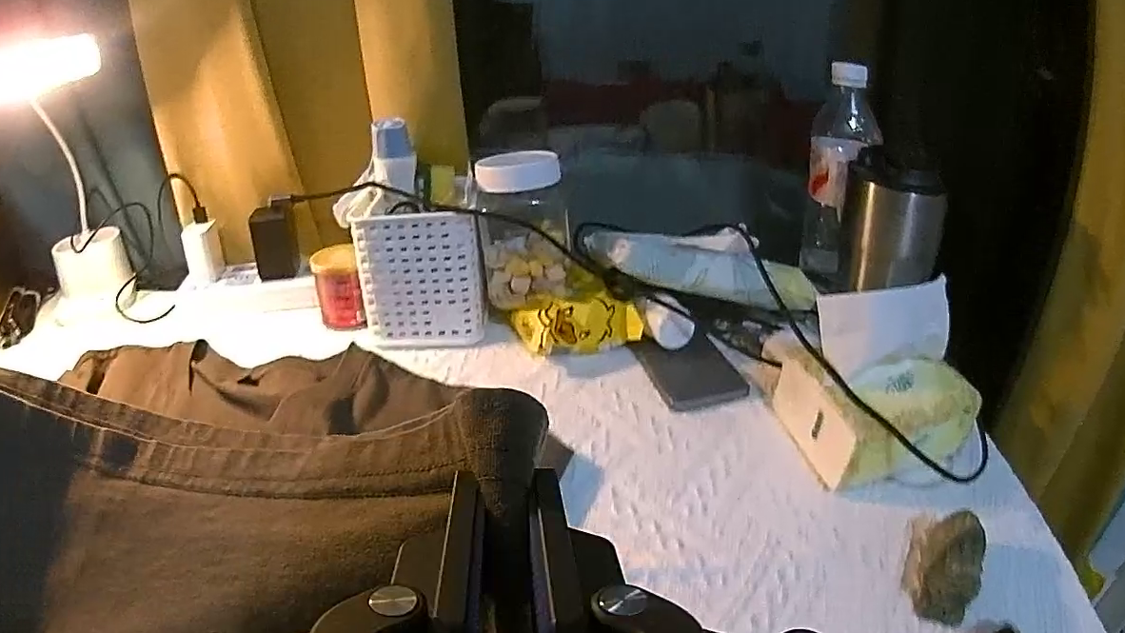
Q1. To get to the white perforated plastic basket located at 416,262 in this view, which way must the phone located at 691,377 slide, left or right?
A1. left

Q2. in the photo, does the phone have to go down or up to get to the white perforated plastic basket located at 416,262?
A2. up

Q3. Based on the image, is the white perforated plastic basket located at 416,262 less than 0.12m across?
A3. Yes

